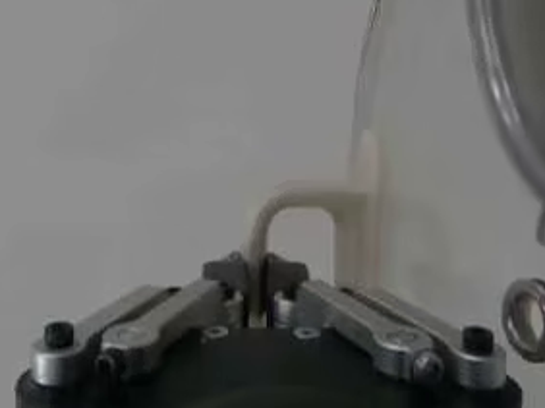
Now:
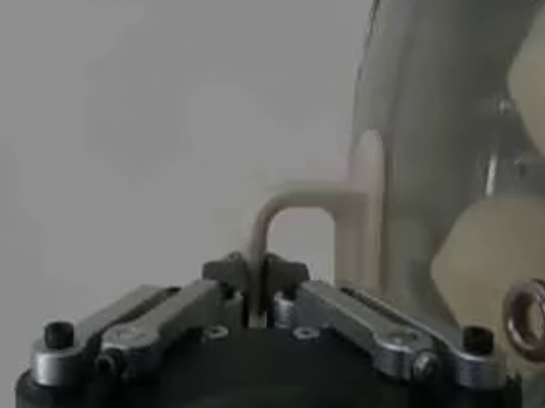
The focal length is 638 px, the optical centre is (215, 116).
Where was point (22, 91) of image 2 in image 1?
out of view
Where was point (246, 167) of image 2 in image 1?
out of view
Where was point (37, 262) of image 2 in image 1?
[123, 24]
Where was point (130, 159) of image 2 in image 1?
out of view
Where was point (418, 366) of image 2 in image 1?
on the gripper
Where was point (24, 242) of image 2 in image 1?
[109, 5]
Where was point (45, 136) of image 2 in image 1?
out of view
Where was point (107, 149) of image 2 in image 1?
out of view
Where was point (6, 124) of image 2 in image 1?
out of view
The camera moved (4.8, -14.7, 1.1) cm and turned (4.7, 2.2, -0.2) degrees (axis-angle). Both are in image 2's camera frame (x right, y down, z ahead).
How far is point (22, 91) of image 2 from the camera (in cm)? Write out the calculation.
Match in image 1: out of view, so can't triangulate
Estimated depth ~ 51.2 cm
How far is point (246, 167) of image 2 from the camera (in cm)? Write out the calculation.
Match in image 1: out of view, so can't triangulate
Estimated depth ~ 52.0 cm
